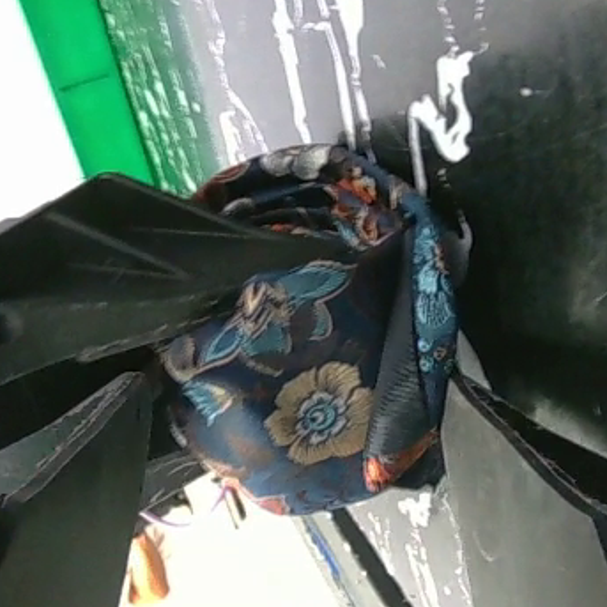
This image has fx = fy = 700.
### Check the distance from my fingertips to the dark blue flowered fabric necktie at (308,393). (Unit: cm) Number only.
0.4

